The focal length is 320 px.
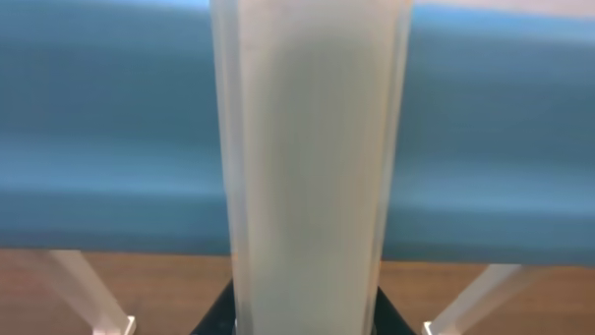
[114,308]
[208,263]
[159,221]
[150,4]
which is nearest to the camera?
[150,4]

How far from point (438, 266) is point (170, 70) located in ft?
1.287

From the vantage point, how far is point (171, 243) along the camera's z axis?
0.096 metres

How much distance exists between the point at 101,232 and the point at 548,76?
12.8 cm

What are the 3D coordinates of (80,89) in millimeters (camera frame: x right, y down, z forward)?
(-53, -19, 78)

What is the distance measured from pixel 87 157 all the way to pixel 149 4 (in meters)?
0.043

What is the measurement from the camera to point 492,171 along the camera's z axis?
91mm

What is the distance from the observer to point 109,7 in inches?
2.79

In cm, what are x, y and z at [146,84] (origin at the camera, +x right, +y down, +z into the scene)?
(-3.7, -2.0, 7.8)

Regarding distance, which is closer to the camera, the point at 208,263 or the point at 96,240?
the point at 96,240

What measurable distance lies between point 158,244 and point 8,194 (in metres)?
0.042

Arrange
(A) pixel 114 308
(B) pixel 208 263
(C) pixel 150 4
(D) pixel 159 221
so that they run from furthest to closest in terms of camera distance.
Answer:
(B) pixel 208 263, (A) pixel 114 308, (D) pixel 159 221, (C) pixel 150 4

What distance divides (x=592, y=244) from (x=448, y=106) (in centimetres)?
7.0

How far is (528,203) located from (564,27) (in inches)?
1.90

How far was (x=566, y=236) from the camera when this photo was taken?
0.099m

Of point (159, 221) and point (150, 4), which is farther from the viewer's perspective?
point (159, 221)

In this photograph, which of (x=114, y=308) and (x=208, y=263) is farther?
(x=208, y=263)

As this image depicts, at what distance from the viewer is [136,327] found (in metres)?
0.296

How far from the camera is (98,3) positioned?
0.071 m

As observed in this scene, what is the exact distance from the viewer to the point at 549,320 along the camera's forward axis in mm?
330

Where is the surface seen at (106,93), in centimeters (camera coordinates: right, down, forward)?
(-4.7, -1.8, 7.9)

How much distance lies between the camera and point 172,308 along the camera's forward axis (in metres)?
0.312

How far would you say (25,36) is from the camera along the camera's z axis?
7.3 cm
